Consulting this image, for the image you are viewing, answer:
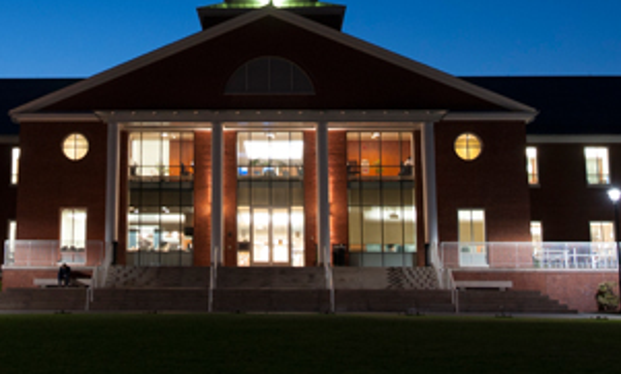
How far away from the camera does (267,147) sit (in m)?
40.1

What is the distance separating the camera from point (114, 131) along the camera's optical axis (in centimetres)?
3754

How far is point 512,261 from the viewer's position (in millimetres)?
36244

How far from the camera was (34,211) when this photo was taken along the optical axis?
38.6m

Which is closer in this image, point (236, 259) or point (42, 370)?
point (42, 370)

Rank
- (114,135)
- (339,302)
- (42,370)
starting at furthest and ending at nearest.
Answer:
(114,135) > (339,302) > (42,370)

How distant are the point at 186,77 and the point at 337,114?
609 cm

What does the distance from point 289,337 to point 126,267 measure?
18.5 m

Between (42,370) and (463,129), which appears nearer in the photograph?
(42,370)

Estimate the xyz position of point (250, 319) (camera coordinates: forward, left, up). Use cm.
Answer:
(2263, 137, -297)

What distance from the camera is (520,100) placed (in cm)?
4760

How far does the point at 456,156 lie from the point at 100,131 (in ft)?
46.3

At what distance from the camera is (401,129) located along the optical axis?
39.7 meters

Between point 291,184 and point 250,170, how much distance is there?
177 centimetres

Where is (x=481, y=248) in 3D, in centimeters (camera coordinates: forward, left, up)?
(3654, -620, -221)

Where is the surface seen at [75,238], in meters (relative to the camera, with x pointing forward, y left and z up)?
(38.74, 9.26, -2.02)

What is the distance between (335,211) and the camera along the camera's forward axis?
39.5 meters

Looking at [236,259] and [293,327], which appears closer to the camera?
[293,327]

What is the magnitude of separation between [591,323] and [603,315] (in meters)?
9.07

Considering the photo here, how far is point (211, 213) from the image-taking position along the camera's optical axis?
3729 cm

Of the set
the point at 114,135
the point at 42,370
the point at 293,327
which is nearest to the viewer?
the point at 42,370

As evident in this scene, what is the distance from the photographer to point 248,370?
13.3m

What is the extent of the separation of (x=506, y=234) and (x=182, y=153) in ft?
43.3
